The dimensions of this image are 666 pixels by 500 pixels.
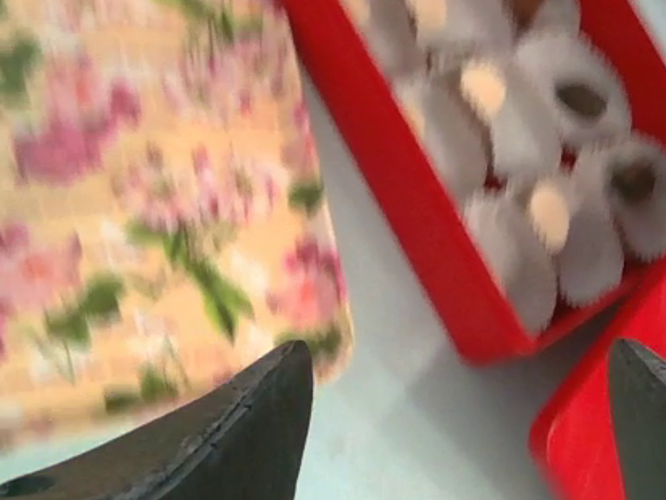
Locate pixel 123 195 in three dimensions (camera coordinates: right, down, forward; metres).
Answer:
(-0.094, -0.025, 0.347)

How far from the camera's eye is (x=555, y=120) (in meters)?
0.431

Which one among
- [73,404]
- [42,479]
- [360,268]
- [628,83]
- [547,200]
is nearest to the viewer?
[42,479]

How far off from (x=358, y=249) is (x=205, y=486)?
291 mm

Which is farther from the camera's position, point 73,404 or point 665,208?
point 665,208

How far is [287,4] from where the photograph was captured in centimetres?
38.8

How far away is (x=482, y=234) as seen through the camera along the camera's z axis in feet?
1.244

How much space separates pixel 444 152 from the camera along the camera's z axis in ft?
1.295

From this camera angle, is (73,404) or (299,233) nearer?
(73,404)

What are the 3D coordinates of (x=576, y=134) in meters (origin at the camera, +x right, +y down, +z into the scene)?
(0.160, -0.076, 0.437)

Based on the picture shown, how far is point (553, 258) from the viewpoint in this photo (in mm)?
388

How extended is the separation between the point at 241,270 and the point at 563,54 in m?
0.261

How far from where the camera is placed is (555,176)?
0.415 meters

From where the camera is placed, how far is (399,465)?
0.348 m

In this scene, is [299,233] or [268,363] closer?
[268,363]

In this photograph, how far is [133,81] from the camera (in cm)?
36.7

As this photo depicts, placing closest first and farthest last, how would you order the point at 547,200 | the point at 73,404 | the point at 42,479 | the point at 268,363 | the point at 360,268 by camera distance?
1. the point at 42,479
2. the point at 268,363
3. the point at 73,404
4. the point at 360,268
5. the point at 547,200

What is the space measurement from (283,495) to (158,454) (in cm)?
4.2

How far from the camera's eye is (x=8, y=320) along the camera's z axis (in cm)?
31.7

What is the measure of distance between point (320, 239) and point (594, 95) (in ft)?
0.729

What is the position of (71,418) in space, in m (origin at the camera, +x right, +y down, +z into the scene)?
(-0.106, 0.071, 0.312)

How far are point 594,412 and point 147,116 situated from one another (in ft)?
0.848

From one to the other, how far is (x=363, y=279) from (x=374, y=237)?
0.025 meters
